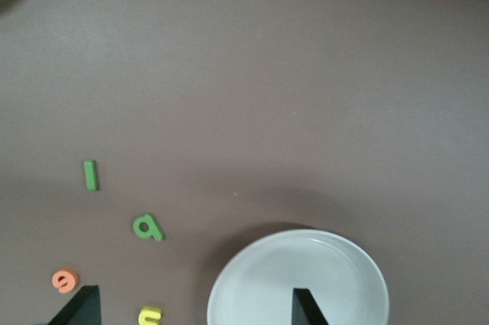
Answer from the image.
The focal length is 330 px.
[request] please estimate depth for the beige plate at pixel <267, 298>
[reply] 37.2 cm
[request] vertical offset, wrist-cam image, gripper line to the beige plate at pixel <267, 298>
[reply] 10.2 cm down
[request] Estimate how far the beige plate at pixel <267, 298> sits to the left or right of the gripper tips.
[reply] 6.7 cm to the right
